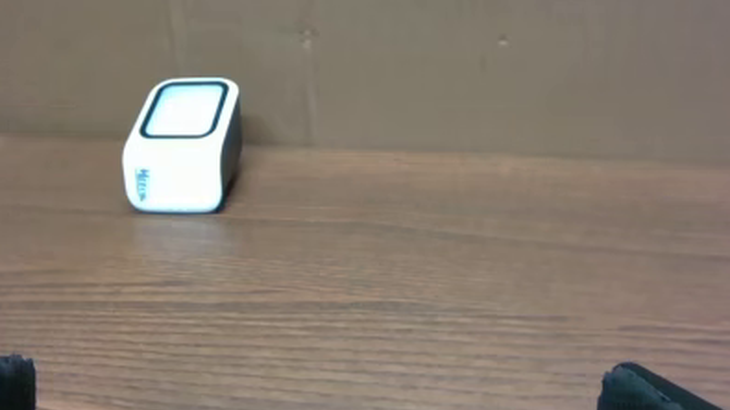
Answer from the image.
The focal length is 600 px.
What's the distance from my viewpoint to the spot at pixel <217, 139>?
1) 84 cm 2) 51 cm
-> 2
Could you estimate how far the spot at pixel <413, 388> is from the camera?
1) 52 cm 2) 35 cm
-> 2
Looking from the camera, how much further away is the spot at pixel <52, 279> than the spot at pixel <425, 396>?
1) 20 cm 2) 10 cm
-> 2
Range to the spot at pixel <289, 305>?
1) 41 cm 2) 64 cm 3) 99 cm 4) 27 cm
-> 1
In this picture, how far from the camera is the spot at pixel <381, 253>?
1) 47 cm 2) 25 cm
-> 1
Tell me how far into the scene the spot at pixel <590, 333> sits, measured from the camera.
1) 25 cm 2) 39 cm
-> 2
how far is the spot at pixel <413, 388> from the spot at pixel <217, 139> in real life
1) 39 cm 2) 28 cm 3) 14 cm 4) 20 cm
-> 2
Work out how far the spot at pixel <52, 279> is from the spot at pixel <381, 253>.
1) 9 cm 2) 25 cm 3) 12 cm 4) 18 cm
-> 2
